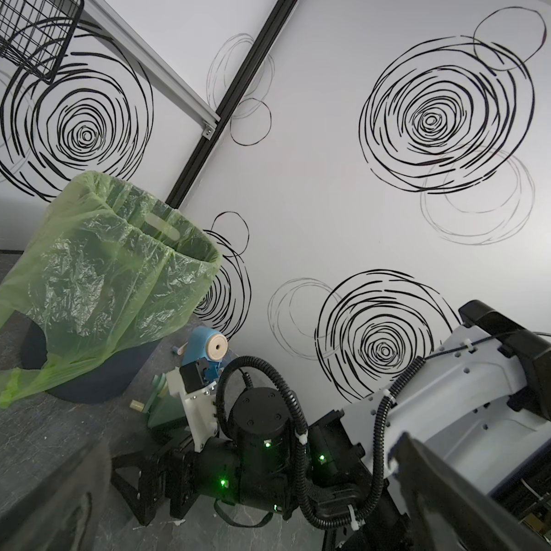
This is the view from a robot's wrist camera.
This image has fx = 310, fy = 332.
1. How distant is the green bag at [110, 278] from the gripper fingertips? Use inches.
10.5
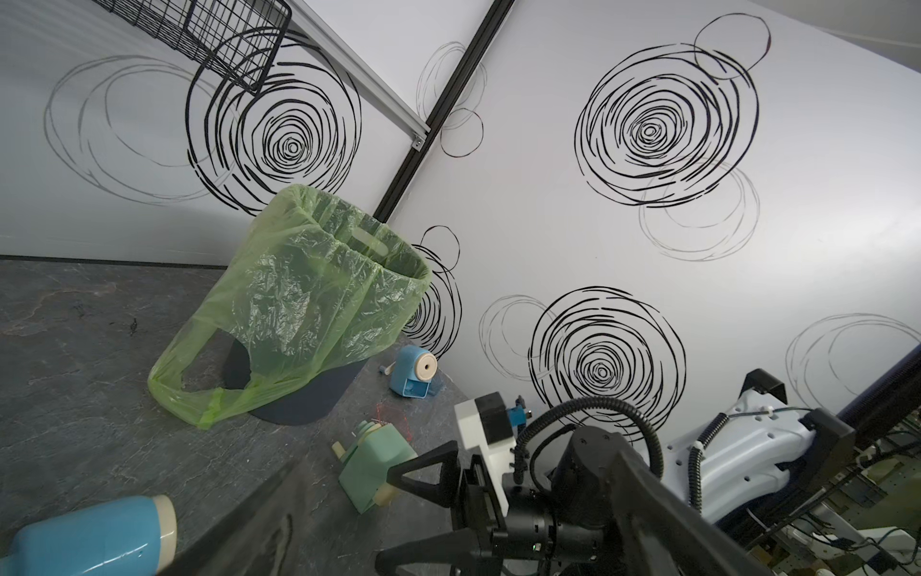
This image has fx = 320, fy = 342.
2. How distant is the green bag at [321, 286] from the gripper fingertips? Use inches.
10.5
